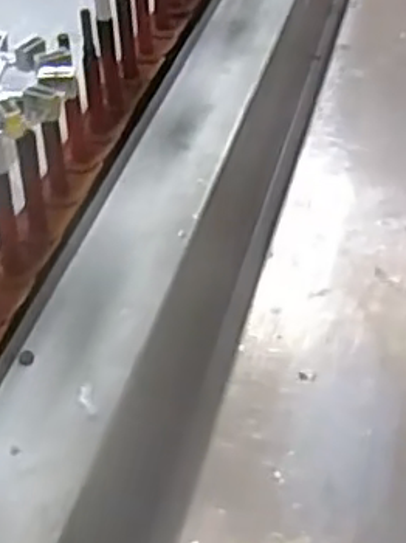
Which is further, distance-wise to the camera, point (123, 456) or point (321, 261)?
point (321, 261)

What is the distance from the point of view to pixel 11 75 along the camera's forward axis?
0.60 meters

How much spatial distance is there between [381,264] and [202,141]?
26.5 cm

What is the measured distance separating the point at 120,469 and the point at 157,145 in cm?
30.3

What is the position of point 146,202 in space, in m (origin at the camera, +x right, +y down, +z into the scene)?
(-0.050, -0.061, 0.767)

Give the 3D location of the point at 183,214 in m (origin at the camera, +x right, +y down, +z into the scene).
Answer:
(-0.017, -0.049, 0.758)

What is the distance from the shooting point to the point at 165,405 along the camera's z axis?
78.7 centimetres

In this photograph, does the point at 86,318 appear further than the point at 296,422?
No

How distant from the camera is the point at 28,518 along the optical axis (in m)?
0.56

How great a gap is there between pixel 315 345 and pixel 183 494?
217 mm

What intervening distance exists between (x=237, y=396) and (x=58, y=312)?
0.24 metres

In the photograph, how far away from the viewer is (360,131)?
1.16m

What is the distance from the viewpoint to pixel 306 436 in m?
0.82

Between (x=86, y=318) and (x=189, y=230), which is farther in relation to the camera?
(x=189, y=230)

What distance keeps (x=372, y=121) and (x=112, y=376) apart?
0.67 meters

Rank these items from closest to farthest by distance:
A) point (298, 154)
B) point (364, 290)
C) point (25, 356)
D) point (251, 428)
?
1. point (25, 356)
2. point (251, 428)
3. point (364, 290)
4. point (298, 154)

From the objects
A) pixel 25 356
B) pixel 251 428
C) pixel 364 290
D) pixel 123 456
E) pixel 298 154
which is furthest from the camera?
pixel 298 154

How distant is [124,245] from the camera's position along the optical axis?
0.73 meters

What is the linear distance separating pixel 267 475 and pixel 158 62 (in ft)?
1.40

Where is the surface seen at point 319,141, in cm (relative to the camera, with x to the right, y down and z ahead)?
(15.2, -16.9, 114.3)

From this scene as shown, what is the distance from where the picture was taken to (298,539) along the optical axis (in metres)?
0.75

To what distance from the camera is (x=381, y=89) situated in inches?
48.04

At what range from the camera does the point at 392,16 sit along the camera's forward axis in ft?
4.45
